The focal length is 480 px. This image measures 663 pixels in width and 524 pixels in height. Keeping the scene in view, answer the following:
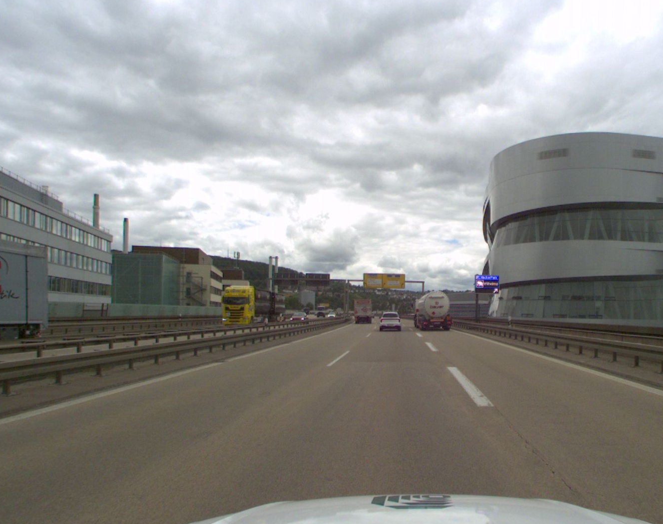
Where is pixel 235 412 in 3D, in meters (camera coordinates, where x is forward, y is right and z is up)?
(7.70, -1.44, -2.34)

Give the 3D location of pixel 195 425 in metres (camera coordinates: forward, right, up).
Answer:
(6.89, -1.82, -2.25)

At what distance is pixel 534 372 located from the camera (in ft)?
36.8

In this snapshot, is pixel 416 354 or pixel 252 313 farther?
pixel 252 313

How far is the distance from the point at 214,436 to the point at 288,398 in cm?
272

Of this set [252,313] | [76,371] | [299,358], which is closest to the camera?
[76,371]

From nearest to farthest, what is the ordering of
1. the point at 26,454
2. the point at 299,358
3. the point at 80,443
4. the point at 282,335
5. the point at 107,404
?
the point at 26,454, the point at 80,443, the point at 107,404, the point at 299,358, the point at 282,335

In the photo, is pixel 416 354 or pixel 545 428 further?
pixel 416 354

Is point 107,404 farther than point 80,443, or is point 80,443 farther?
point 107,404

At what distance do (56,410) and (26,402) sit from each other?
2.78 feet

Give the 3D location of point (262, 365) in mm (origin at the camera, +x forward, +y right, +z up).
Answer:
(14725, -1958, -3081)

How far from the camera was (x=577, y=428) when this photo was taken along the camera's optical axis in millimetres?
5750

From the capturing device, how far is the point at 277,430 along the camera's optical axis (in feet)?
20.6

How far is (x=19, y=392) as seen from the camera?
9.62 metres

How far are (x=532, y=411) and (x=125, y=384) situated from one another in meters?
8.79

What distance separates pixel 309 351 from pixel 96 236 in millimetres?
73905

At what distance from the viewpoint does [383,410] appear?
24.3 feet

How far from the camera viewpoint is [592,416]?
20.5 ft

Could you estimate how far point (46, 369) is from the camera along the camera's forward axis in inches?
393

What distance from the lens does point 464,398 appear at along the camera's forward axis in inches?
320

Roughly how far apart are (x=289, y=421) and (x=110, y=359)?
22.3 ft

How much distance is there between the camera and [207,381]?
11.3 metres

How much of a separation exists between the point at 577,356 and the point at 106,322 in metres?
33.5
